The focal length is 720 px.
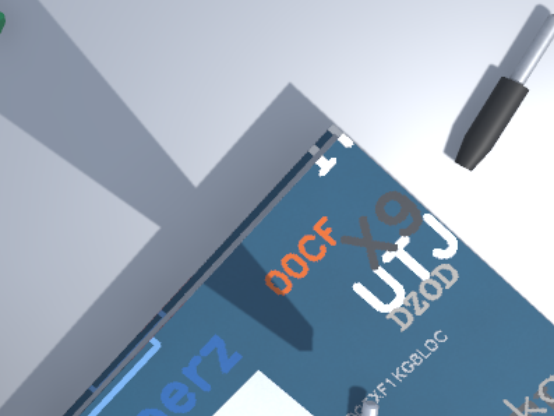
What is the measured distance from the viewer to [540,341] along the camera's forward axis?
189 mm

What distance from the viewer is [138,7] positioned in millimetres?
186

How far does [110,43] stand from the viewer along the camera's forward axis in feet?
0.614

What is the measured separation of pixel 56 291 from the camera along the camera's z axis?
0.661 feet

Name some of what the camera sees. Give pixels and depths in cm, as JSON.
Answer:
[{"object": "book", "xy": [448, 390], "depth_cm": 19.1}]

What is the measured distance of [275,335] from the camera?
18.5cm

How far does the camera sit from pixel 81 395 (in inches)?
8.20

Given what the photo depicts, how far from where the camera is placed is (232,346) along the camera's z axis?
0.185 meters

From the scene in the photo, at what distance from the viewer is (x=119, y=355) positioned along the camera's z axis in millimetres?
206
